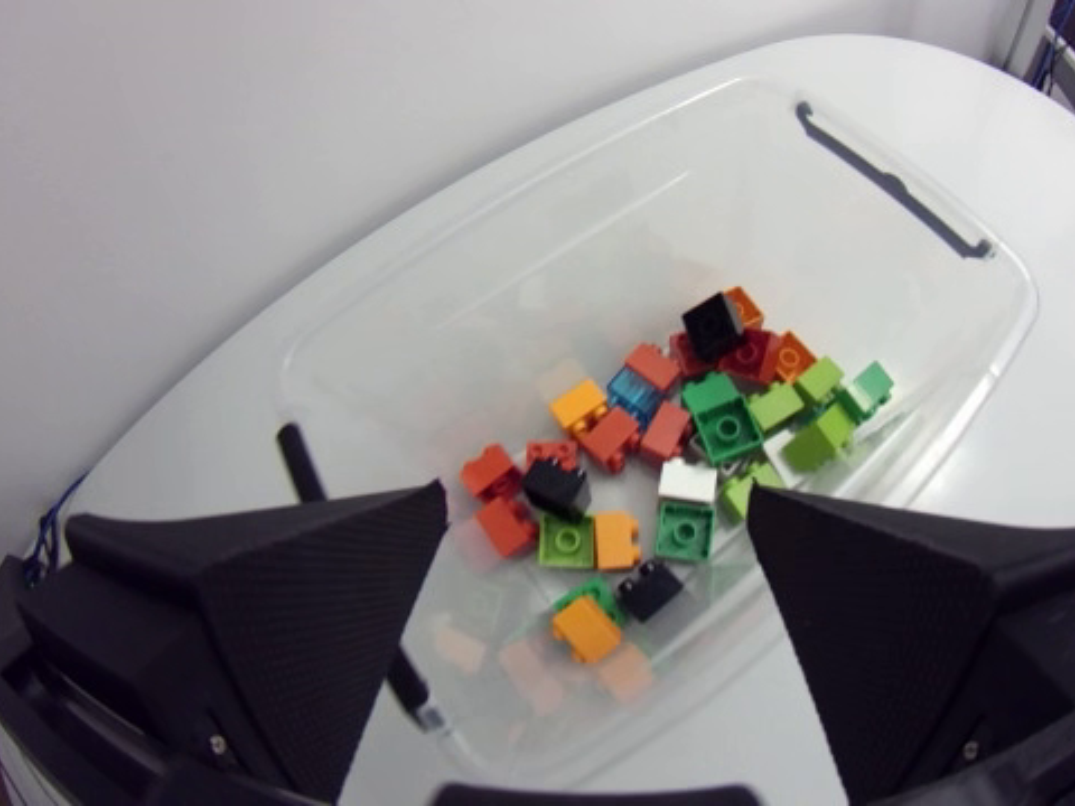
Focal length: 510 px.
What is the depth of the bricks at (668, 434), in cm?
30.1
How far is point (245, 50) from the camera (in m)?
0.255
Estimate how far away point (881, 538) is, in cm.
6.3
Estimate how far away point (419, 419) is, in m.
0.248
